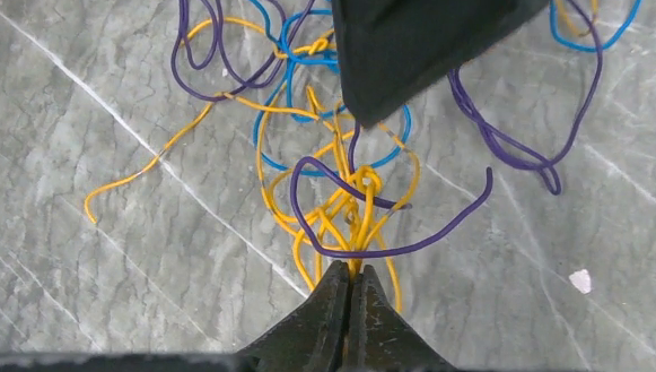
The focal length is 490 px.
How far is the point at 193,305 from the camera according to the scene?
21.0 cm

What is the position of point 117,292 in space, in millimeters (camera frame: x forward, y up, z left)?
(216, -46, 90)

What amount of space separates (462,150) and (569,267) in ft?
0.22

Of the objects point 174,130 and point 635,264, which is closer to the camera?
point 635,264

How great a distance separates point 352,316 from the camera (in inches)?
3.90

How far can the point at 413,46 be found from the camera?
13.1cm

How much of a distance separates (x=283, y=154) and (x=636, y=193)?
0.501 feet

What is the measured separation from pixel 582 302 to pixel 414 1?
14.0 centimetres

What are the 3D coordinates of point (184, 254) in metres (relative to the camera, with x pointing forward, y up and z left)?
(0.216, -0.030, 0.061)

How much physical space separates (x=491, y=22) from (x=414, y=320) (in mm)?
130

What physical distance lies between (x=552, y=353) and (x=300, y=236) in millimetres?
114

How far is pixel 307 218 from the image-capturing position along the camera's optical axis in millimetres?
211

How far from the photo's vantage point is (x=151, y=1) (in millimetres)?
248

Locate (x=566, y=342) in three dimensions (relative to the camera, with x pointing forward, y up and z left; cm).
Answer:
(18.5, -6.3, -9.6)

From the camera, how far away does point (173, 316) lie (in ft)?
0.69

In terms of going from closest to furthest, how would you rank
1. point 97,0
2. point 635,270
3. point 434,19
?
point 434,19, point 635,270, point 97,0

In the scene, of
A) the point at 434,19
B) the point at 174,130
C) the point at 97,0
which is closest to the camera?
the point at 434,19

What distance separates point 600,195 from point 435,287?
81 millimetres

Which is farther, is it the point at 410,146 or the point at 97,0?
the point at 97,0

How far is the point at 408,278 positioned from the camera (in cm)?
20.0

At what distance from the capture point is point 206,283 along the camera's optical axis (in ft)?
0.69

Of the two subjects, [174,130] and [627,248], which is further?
[174,130]

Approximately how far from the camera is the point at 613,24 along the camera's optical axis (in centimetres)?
21.3
